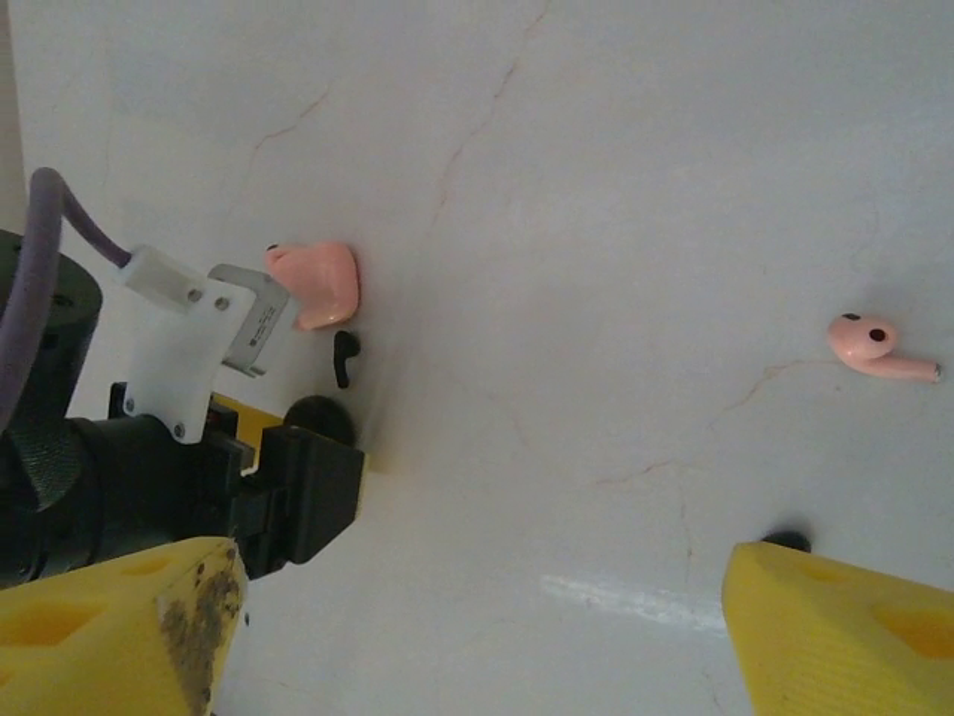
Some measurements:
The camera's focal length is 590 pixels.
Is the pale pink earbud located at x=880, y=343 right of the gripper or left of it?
Relative to the gripper, the pale pink earbud located at x=880, y=343 is on the right.

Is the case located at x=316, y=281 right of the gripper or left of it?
Relative to the gripper, the case located at x=316, y=281 is on the left.

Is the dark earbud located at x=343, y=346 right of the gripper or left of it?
Relative to the gripper, the dark earbud located at x=343, y=346 is on the left.

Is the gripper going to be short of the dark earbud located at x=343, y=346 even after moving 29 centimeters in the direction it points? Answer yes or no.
no

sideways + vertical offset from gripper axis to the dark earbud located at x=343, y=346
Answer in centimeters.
To center the dark earbud located at x=343, y=346 on the tool axis, the gripper moves 7.4 centimeters left and 6.5 centimeters down.

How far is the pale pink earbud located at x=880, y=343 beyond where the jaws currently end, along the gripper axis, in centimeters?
Ignoring sideways offset, the pale pink earbud located at x=880, y=343 is ahead of the fingertips along the tool axis by 8.6 centimeters.

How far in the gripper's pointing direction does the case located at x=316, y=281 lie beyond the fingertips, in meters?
Counting only the direction the gripper points, the case located at x=316, y=281 is ahead of the jaw tips by 0.227 meters.

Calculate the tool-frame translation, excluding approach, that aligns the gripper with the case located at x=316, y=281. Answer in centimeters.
In the gripper's frame, pointing the fingers straight at the case located at x=316, y=281 calls for a shift of 8.7 centimeters left and 3.1 centimeters down.

